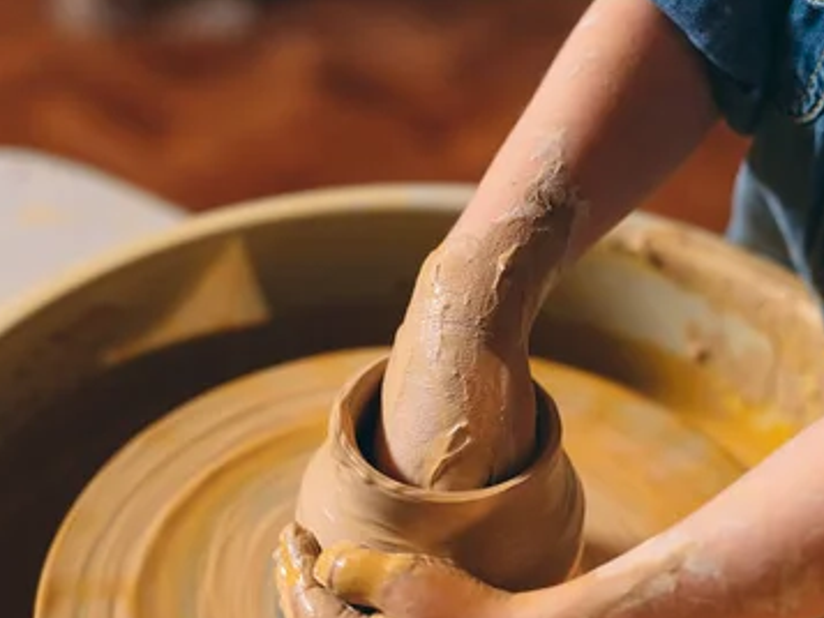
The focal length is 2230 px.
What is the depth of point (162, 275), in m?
1.170
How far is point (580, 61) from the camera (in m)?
1.037
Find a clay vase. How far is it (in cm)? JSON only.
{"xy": [446, 519], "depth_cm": 90.1}
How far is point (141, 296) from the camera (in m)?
1.170
